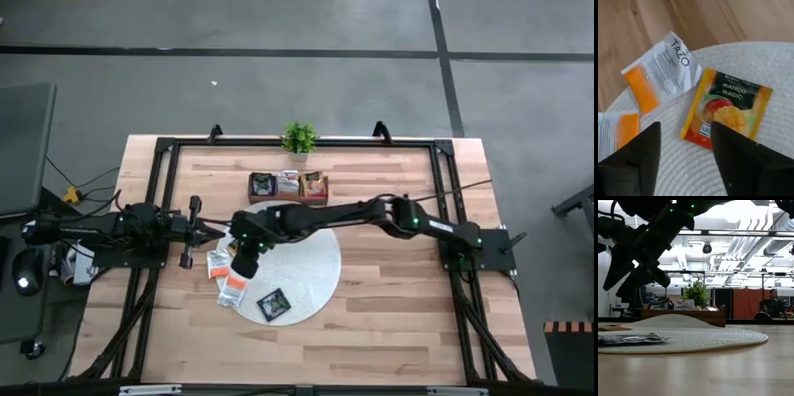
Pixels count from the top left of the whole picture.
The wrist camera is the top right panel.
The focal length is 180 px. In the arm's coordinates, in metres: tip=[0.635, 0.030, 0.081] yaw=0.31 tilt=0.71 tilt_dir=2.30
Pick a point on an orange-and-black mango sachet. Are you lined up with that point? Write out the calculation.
Orange-and-black mango sachet: pixel (726, 109)
Spot straight below the gripper: (705, 136)
Offset right in the picture ~ 0.022 m
Offset up in the picture ~ 0.027 m
Picture right, in the arm's axes = (cos(yaw), sin(yaw)) = (cos(0.31), sin(0.31)) = (0.952, 0.305)
Picture up, in the arm's axes = (-sin(yaw), cos(yaw)) = (-0.305, 0.952)
Move = offset right * picture right + offset up * picture up = 0.022 * (0.952, 0.305) + 0.027 * (-0.305, 0.952) = (0.013, 0.032) m
New position = tip + move = (0.635, 0.030) + (0.013, 0.032) = (0.648, 0.062) m
Distance to move = sqrt(0.013**2 + 0.032**2) = 0.035 m
Lined up (within 0.02 m)? 0.035 >= 0.02, so no
